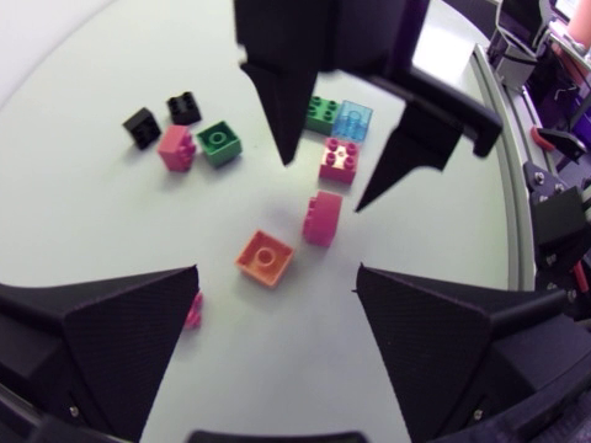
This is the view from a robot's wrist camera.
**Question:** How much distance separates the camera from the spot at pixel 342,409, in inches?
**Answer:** Approx. 6.7 in.

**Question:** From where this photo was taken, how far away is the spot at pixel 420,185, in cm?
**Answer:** Approx. 24.9 cm.

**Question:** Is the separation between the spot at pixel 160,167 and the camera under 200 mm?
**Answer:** No.

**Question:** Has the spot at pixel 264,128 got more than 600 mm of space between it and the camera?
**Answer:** No.

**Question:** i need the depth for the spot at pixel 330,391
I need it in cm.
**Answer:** Approx. 17.6 cm.

